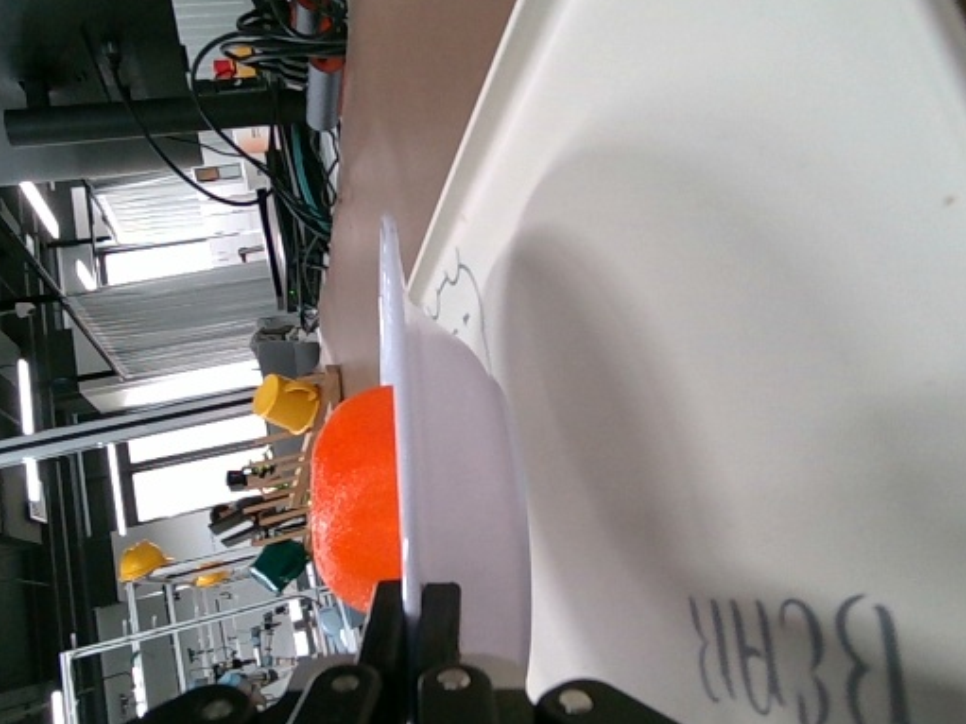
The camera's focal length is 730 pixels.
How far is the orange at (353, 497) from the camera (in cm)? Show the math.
Actual size ≈ 6.2 cm
Edges: (349, 399), (358, 608)
Size in pixels = sqrt((358 - 349)^2 + (608 - 399)^2) = 209 px
Depth = focal length * actual size / size in pixels = 730 * 6.2 / 209 = 21.7 cm
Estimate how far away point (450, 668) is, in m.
0.120
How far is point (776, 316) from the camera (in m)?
0.155
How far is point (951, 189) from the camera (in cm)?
11.1
